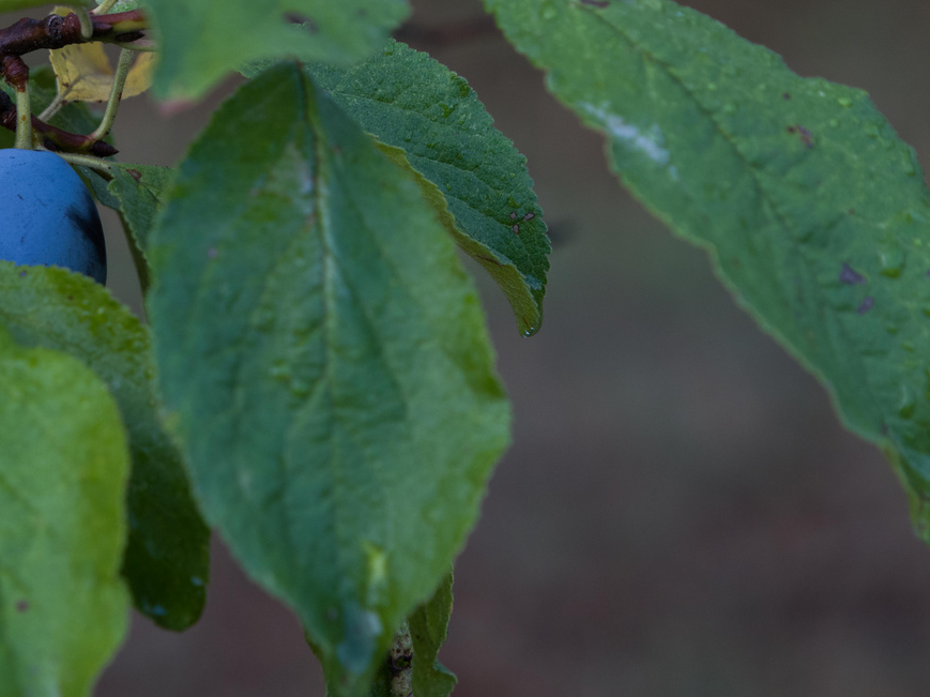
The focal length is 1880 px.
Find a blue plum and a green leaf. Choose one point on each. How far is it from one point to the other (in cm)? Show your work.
Blue plum: pixel (13, 214), depth ≈ 23.6 cm
Green leaf: pixel (322, 366), depth ≈ 19.3 cm
Gap in the image plane ≈ 4.0 cm
Depth gap = 23.6 - 19.3 = 4.3 cm
Straight-line distance = √(gap in the image plane² + depth gap²) = √(4.0² + 4.3²) = 5.9 cm
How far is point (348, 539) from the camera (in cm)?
18.7
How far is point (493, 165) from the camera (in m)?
0.255
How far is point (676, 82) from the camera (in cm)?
20.6
